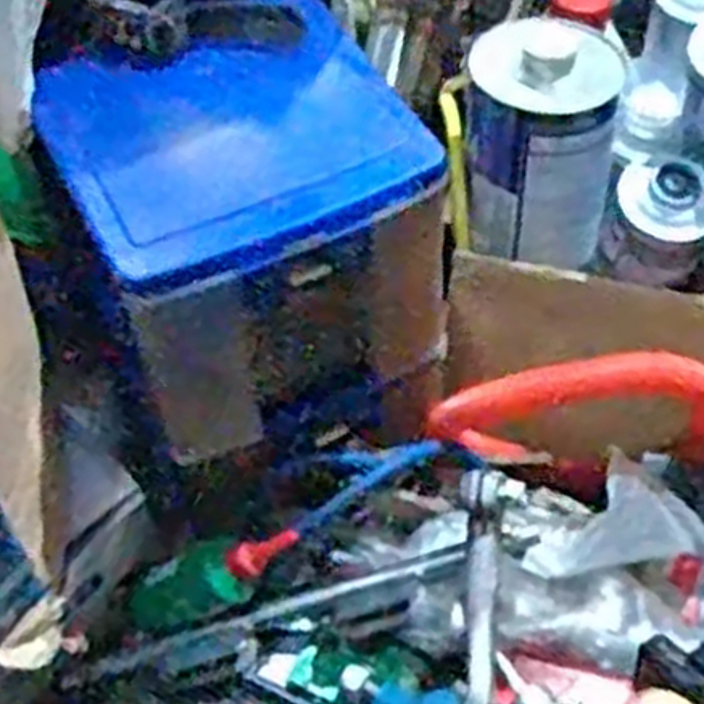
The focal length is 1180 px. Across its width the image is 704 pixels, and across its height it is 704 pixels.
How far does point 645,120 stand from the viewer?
0.779 meters

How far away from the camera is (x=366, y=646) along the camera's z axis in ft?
2.292

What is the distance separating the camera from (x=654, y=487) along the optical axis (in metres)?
0.733

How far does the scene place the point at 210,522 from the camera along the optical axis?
2.299ft

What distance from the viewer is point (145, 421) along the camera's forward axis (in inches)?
26.73

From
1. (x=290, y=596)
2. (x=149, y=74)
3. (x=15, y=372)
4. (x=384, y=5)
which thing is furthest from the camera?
(x=384, y=5)

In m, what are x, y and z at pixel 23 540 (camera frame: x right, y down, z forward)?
(-0.160, 0.091, 0.592)

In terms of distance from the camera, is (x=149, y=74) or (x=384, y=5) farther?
(x=384, y=5)

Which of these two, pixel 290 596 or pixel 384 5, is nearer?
pixel 290 596

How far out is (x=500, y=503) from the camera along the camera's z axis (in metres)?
0.659

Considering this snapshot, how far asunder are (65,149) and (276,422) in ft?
0.654

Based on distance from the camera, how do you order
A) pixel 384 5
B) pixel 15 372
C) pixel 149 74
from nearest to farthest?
pixel 15 372, pixel 149 74, pixel 384 5

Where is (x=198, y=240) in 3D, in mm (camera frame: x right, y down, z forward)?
(-74, -55, 578)

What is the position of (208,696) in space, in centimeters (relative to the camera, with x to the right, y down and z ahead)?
(-8.2, 19.9, 70.2)

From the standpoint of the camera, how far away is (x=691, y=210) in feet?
2.299

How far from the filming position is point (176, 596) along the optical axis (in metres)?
0.701

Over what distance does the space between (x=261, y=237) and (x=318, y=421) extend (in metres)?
0.159

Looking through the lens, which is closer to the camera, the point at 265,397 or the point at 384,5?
the point at 265,397

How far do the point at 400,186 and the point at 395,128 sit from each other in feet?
0.104

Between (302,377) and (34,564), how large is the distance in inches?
7.19

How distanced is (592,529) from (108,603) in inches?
11.27

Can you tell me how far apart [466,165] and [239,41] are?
18.9 cm

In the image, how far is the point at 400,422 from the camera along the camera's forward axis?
0.727 meters
